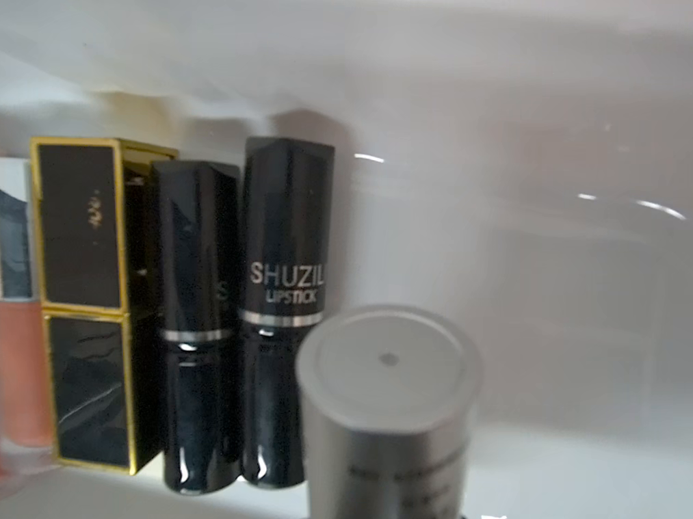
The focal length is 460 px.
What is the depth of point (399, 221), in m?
0.113
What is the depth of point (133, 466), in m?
0.111
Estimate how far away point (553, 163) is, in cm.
10.4
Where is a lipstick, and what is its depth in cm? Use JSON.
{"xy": [289, 165], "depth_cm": 9.8}
